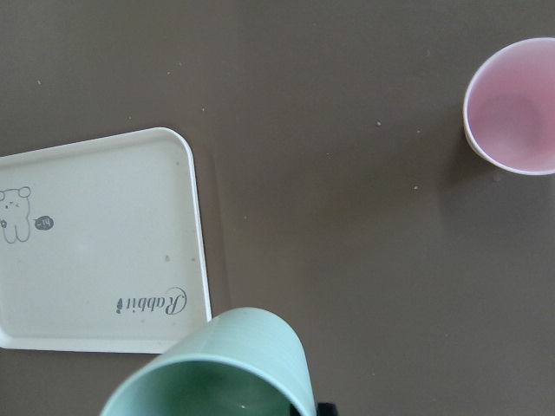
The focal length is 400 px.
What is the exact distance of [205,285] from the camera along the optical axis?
39.5 cm

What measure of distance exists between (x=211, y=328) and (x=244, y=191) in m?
0.207

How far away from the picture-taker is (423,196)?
0.328 m

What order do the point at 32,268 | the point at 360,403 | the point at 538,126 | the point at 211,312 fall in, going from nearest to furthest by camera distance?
the point at 538,126
the point at 360,403
the point at 211,312
the point at 32,268

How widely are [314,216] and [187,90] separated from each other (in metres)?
0.175

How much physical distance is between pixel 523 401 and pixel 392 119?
247 millimetres

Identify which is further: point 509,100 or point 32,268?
point 32,268

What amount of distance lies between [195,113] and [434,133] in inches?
8.64

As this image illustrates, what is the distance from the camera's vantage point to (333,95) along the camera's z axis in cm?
34.7

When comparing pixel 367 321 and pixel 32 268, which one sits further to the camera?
pixel 32 268

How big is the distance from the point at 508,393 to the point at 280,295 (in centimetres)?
20.0

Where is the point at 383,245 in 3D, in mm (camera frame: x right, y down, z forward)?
(89, 33, 340)

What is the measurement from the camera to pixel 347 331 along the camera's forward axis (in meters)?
0.354

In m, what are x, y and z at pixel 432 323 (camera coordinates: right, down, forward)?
(0.127, 0.097, 0.330)

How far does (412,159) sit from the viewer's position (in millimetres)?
329

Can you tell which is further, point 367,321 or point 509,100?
point 367,321

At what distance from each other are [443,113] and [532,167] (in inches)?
3.01

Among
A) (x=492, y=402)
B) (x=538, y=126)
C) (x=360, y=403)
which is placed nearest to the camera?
(x=538, y=126)

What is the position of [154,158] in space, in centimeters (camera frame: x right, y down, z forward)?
(-12.5, -4.9, 40.5)

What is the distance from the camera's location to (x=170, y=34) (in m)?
0.394

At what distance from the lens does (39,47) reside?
44.7 cm

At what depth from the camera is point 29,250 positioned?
1.528 feet

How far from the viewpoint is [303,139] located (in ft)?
1.171
